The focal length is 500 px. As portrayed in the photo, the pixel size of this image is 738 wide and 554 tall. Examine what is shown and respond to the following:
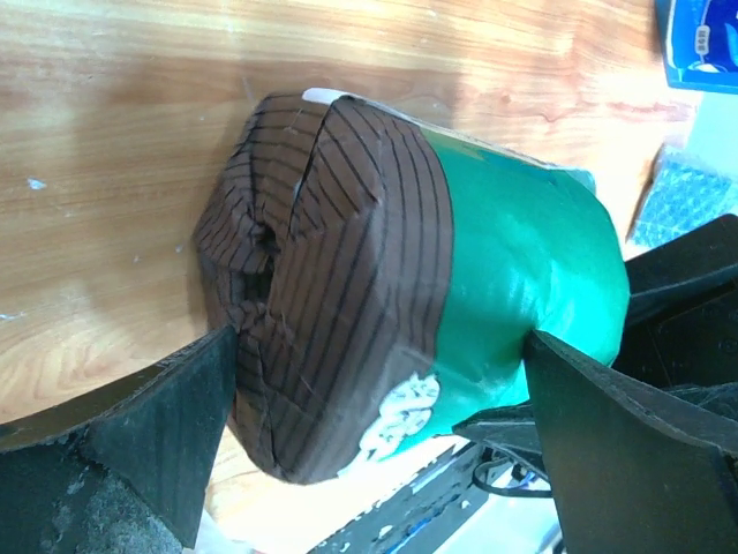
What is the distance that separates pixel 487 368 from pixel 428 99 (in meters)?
0.15

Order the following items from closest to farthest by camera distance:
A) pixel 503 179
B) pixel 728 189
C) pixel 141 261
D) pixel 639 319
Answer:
pixel 503 179 → pixel 141 261 → pixel 639 319 → pixel 728 189

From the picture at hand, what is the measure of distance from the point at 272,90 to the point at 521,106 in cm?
17.7

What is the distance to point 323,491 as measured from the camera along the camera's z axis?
29.0 centimetres

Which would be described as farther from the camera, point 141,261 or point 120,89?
point 141,261

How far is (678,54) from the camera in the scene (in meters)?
0.39

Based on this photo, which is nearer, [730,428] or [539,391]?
[730,428]

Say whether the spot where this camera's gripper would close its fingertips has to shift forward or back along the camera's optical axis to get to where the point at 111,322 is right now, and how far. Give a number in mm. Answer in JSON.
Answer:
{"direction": "forward", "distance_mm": 19}

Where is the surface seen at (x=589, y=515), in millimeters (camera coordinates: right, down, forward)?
(47, 51, 103)

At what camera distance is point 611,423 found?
94 mm

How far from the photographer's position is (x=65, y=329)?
159 millimetres

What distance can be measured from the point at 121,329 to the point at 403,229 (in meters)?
0.11

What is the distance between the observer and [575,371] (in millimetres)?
111

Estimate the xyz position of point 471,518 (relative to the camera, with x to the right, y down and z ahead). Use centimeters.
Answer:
(9.9, 23.3, 47.4)

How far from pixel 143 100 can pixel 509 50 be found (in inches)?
7.88

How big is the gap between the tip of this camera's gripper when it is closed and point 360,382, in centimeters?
3.1

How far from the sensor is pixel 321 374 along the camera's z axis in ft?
0.41

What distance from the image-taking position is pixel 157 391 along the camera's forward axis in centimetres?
9.4

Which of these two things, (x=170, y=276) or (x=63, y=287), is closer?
(x=63, y=287)

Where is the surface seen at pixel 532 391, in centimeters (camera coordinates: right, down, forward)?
(4.6, 3.3, 14.0)

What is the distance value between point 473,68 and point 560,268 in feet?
0.50

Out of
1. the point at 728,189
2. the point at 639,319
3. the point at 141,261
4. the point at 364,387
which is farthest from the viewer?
the point at 728,189

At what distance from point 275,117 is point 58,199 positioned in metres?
0.07

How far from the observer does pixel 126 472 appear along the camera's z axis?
82 mm

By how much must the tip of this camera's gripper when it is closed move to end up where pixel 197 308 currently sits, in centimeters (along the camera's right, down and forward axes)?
(-6.8, -0.7, 4.1)

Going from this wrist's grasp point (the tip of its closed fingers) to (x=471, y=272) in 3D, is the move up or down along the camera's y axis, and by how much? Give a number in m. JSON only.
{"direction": "up", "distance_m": 0.020}

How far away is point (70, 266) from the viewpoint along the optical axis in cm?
15.4
